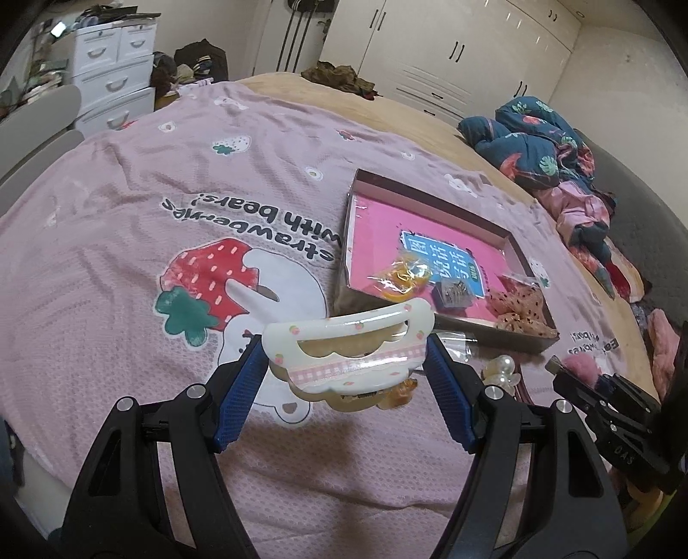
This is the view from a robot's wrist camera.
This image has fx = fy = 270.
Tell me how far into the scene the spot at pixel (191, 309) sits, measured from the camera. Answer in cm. 18.3 centimetres
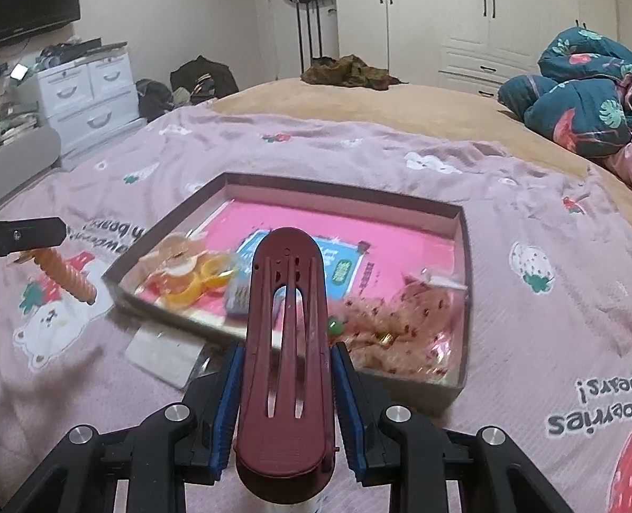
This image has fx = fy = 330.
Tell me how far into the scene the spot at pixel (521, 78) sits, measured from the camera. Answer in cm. 95.4 centimetres
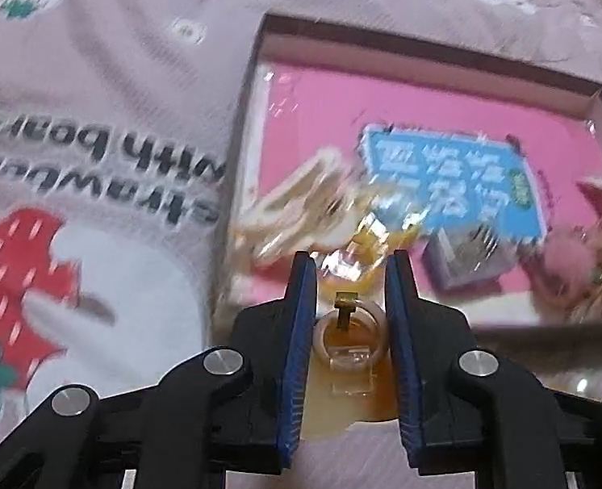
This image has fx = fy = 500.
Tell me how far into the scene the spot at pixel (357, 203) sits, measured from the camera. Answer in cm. 27.4 centimetres
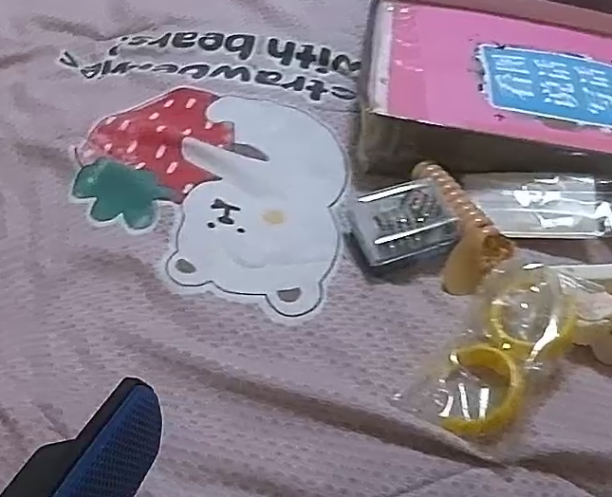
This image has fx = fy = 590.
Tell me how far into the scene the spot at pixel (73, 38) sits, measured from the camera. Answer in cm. 39.1 centimetres
